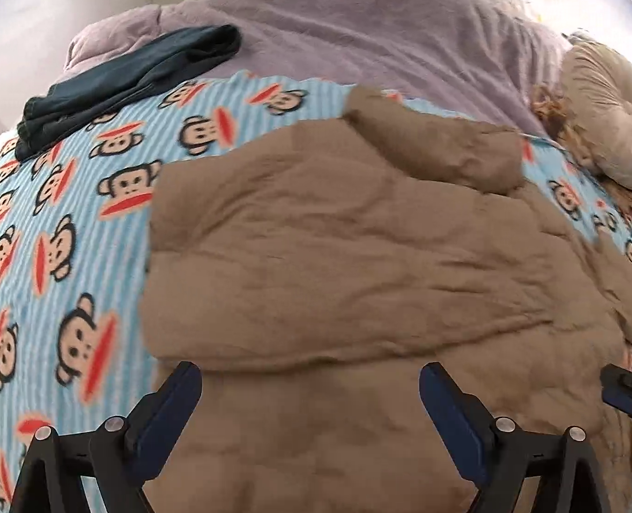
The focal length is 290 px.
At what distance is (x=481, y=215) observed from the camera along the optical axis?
242 millimetres

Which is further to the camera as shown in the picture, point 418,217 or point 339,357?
point 418,217

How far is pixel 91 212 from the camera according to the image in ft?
0.736

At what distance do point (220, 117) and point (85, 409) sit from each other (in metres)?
0.338

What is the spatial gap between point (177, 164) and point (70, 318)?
0.544ft

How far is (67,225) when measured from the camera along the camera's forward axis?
0.216 m

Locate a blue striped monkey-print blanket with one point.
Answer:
(52, 246)

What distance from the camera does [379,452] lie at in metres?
0.138

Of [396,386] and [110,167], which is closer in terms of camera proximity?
[396,386]

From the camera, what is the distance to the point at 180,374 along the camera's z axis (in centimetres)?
8.9

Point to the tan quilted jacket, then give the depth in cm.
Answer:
[353,255], 18.9 cm

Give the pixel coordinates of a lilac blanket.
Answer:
[353,28]

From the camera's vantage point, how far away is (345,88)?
1.258ft

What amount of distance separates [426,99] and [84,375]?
1.929ft

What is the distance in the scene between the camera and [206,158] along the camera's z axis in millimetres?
219

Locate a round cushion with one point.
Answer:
[617,121]

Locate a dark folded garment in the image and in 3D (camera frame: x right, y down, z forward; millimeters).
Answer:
(130, 89), at (-289, -278, 329)

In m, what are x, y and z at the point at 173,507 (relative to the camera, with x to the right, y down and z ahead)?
(-0.086, 0.149, 0.106)

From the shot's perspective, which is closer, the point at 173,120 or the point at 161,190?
the point at 161,190

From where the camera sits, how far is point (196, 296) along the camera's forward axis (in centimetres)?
16.3

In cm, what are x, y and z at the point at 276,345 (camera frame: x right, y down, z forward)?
(-2.2, 5.0, 15.4)

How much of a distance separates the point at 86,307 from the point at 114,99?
0.349 meters
